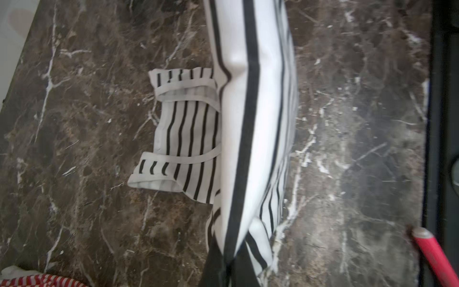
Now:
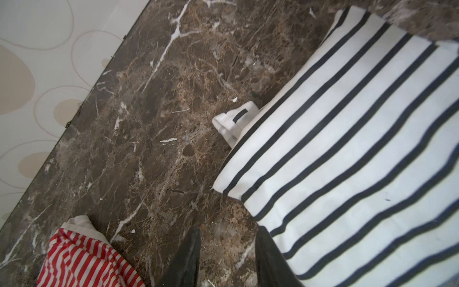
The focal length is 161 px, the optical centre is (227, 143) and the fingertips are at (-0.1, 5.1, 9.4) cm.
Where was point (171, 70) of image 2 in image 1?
[55, 116]
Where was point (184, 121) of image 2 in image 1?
[77, 151]
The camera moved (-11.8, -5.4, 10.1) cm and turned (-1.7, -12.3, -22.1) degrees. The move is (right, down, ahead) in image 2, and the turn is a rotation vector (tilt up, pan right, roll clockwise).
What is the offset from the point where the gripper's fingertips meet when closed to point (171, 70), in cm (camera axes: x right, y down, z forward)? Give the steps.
Same point in image 1: (55, 116)
Lens distortion: small
With the camera's turn undone = (55, 116) rotated by (1.7, 12.3, 22.1) degrees = (133, 69)
Disparity in x = 133 - 171 = -38 px
Pixels from centre = 133 - 227 = -94 px
Depth = (focal length · move right - pixels from centre · move ahead) / disparity = (161 · (-11.8) - (-94) · 10.1) / (-38) = (-1899.8 - (-949.4)) / (-38) = -950.4 / (-38) = 25.0 cm
Right of the camera ≈ -8.7 cm
Down from the camera ≈ -10.7 cm
Offset = (right, down, depth) - fingertips = (-8.7, -10.7, 25.0) - (-0.1, 5.1, 9.4) = (-8.6, -15.8, 15.6) cm
Between the fingers? no
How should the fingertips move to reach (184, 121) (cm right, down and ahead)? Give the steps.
Same point in image 1: (77, 151)
Lens distortion: small
With the camera's turn undone = (77, 151) rotated by (1.7, 12.3, 22.1) degrees = (138, 103)
Disparity in x = 138 - 184 = -46 px
Pixels from centre = 138 - 227 = -89 px
Depth = (focal length · move right - pixels from centre · move ahead) / disparity = (161 · (-11.8) - (-89) · 10.1) / (-46) = (-1899.8 - (-898.9)) / (-46) = -1000.9 / (-46) = 21.8 cm
Right of the camera ≈ -5.8 cm
Down from the camera ≈ -2.8 cm
Offset = (right, down, depth) - fingertips = (-5.8, -2.8, 21.8) - (-0.1, 5.1, 9.4) = (-5.7, -7.9, 12.4) cm
Between the fingers? no
